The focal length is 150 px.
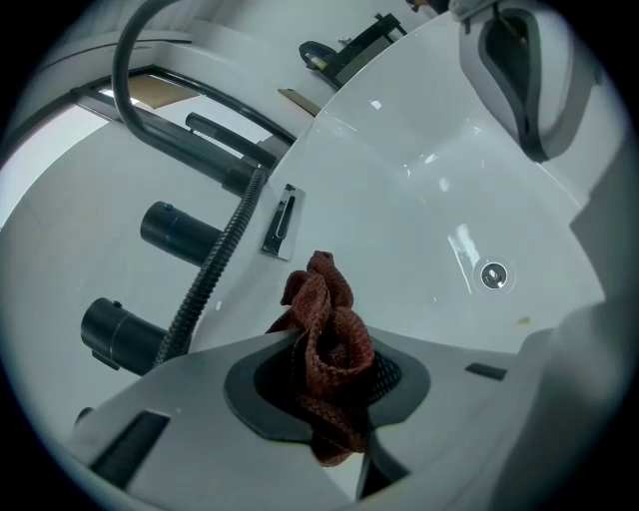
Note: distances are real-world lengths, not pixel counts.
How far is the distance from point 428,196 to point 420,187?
0.197 feet

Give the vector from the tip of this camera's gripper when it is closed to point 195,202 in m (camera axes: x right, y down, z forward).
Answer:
(-0.571, -0.292, 0.432)

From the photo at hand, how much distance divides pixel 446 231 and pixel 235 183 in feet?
1.70

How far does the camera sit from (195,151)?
579 mm

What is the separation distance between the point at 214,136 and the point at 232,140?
0.04 metres

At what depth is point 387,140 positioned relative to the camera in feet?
1.71

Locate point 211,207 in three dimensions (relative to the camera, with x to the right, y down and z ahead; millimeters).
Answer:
(-505, -222, 589)

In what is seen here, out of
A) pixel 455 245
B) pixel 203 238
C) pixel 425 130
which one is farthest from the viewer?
pixel 425 130

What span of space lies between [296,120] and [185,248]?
1.66 metres

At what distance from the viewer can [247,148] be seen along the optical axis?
22.5cm

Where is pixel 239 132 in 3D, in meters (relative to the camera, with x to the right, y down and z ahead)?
(-0.615, -0.929, 0.866)

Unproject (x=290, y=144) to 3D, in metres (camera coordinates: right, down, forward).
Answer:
(-0.302, -1.096, 1.275)

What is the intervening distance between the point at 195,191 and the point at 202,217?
0.509 feet

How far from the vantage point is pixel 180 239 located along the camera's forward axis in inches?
4.49

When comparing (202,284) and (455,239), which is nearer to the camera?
(202,284)

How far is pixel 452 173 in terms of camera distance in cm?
38.3

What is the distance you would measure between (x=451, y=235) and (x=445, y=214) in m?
0.08

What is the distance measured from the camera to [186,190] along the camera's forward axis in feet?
1.72

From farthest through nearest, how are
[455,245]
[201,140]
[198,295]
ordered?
[201,140]
[455,245]
[198,295]

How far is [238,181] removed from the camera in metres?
0.18

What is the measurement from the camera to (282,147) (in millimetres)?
1236

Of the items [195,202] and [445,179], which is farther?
[195,202]

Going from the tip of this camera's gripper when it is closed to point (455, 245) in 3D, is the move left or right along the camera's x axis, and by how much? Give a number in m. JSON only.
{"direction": "right", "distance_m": 0.362}

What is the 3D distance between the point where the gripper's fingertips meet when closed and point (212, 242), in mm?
139

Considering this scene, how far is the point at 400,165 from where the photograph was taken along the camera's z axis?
0.56 m
